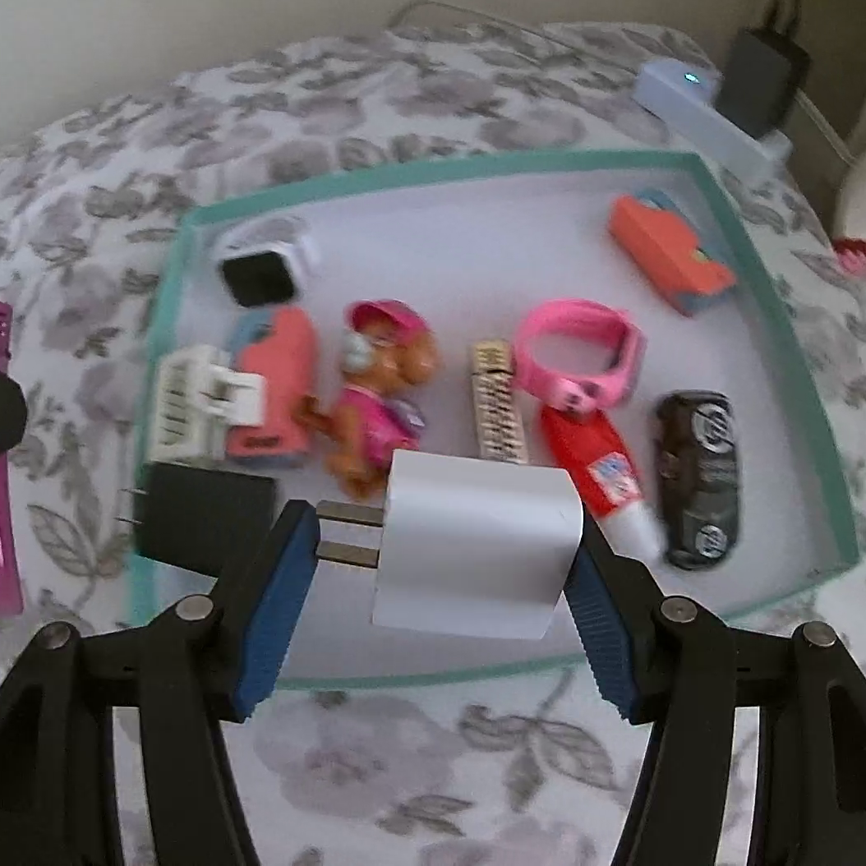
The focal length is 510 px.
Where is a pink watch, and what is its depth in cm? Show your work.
Pixel: (583, 319)
Opposite edges: (514, 340), (638, 372)
Size in the image = sqrt((638 - 514)^2 + (372 - 340)^2) = 128 px
Real size: about 4.9 cm
Depth = focal length * real size / size in the image = 510 * 4.9 / 128 = 19.5 cm
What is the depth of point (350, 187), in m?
0.249
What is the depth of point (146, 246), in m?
0.265
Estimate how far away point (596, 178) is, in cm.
25.4
